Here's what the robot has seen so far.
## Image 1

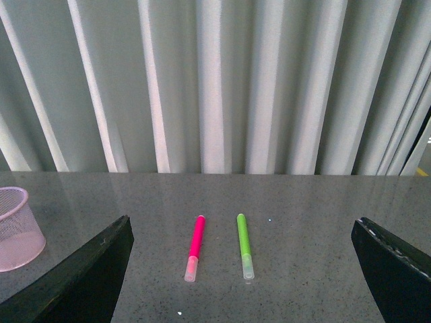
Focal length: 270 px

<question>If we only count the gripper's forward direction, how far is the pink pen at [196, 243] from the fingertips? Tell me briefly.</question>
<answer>Roughly 24.0cm ahead of the tips.</answer>
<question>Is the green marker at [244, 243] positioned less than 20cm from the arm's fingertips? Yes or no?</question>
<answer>no</answer>
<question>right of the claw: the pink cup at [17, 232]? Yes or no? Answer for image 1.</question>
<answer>no</answer>
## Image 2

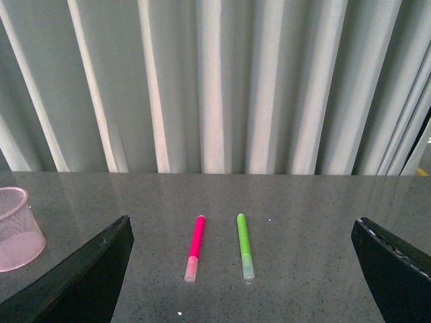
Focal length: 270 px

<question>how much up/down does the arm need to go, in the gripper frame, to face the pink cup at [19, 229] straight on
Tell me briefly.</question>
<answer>Looks like 20.8cm down.</answer>
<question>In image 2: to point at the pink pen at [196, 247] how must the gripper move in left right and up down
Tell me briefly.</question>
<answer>Approximately 4.0cm to the left and 26.2cm down.</answer>
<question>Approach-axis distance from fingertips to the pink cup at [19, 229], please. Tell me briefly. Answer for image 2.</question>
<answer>I'd say 21.2cm.</answer>
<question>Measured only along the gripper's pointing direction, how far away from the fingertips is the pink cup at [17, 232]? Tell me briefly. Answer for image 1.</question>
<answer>About 20.8cm along the axis.</answer>
